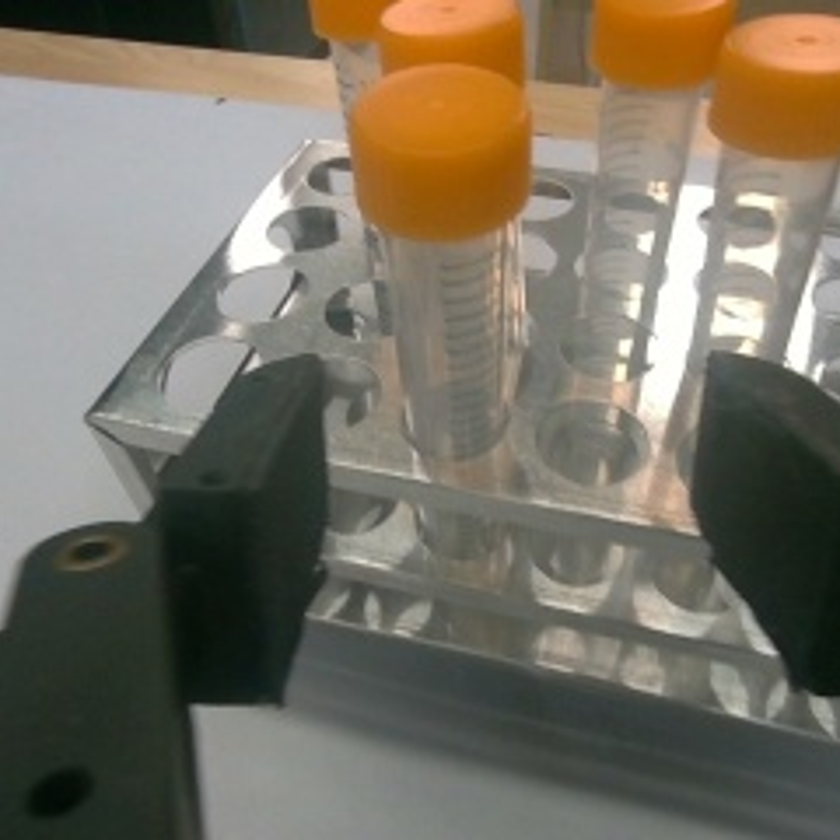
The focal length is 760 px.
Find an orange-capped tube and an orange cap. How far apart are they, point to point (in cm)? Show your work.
Orange-capped tube: pixel (481, 40), depth ≈ 10.1 cm
Orange cap: pixel (806, 61), depth ≈ 9.2 cm
Difference across the image ≈ 4.0 cm
Depth difference = 10.1 - 9.2 = 0.9 cm
Total distance = sqrt(difference across the image^2 + depth difference^2) = sqrt(4.0^2 + 0.9^2) = 4.1 cm
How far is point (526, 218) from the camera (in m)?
0.17
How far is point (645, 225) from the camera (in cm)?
13.7
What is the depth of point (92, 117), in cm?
36.6
